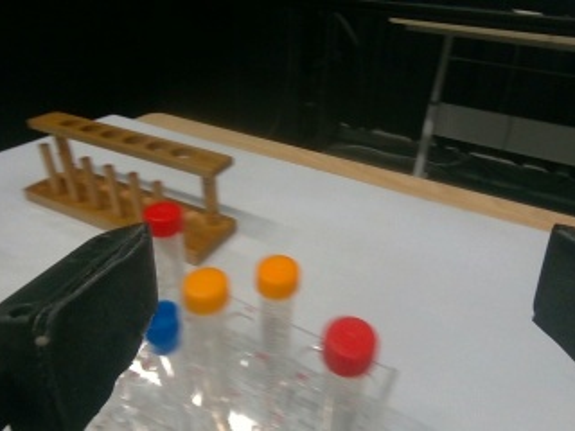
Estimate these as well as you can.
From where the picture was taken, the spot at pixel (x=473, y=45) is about 1642 millimetres away.
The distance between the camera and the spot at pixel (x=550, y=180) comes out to 1882 millimetres.
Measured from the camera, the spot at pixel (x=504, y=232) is 430 millimetres away.
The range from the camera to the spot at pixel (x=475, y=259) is 387 millimetres.
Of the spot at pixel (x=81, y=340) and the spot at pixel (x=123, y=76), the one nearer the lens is the spot at pixel (x=81, y=340).
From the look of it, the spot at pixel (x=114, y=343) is 70 millimetres from the camera.
